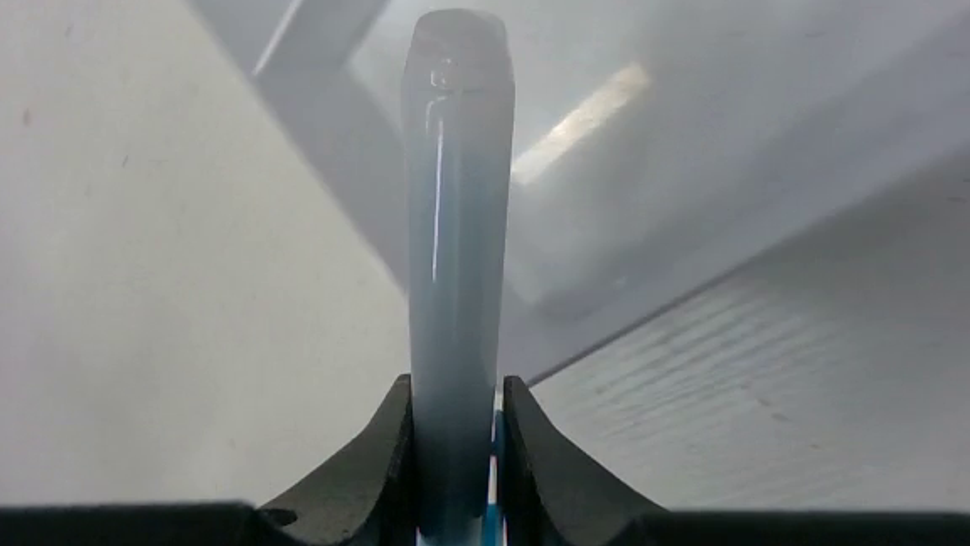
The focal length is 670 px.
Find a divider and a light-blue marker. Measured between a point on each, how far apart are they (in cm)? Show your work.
Divider: pixel (339, 4), depth ≈ 17.9 cm
Light-blue marker: pixel (457, 258), depth ≈ 9.2 cm
Gap across the image ≈ 8.2 cm
Depth gap = 17.9 − 9.2 = 8.7 cm
Distance = √(gap across the image² + depth gap²) = √(8.2² + 8.7²) = 12.0 cm
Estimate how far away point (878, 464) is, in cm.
15.3
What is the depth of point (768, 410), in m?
0.163
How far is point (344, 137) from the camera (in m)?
0.180
